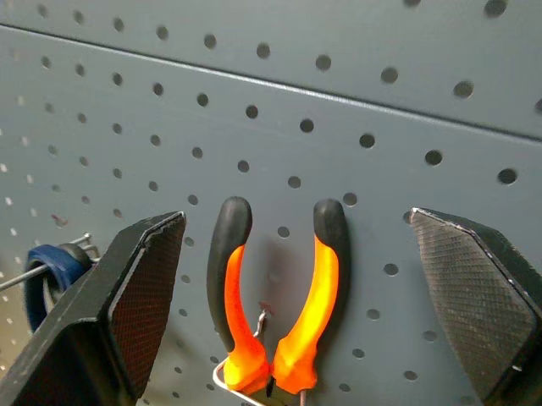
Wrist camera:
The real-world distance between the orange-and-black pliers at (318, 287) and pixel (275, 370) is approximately 54 millimeters.
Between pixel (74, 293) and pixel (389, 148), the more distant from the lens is pixel (389, 148).
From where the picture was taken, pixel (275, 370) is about 163 millimeters away.
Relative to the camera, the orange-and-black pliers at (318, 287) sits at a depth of 143 millimeters.
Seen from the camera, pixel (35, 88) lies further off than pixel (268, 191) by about 38 millimeters.
